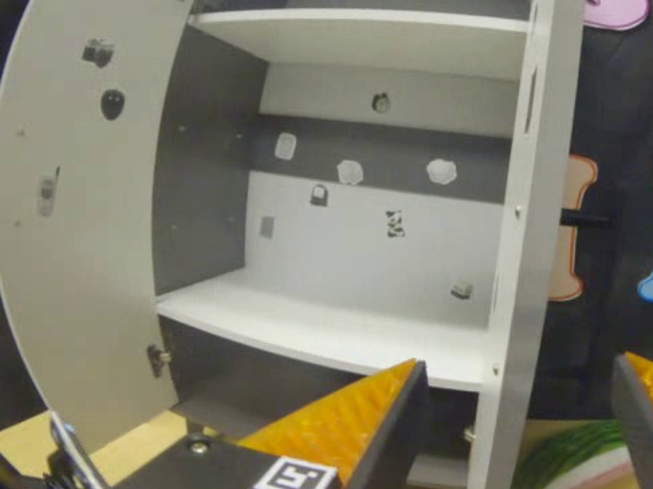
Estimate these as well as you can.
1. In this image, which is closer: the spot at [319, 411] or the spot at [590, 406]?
The spot at [319, 411]
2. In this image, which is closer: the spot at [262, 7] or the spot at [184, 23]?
The spot at [184, 23]
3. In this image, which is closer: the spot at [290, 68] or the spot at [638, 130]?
The spot at [638, 130]
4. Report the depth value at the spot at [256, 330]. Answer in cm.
57 cm
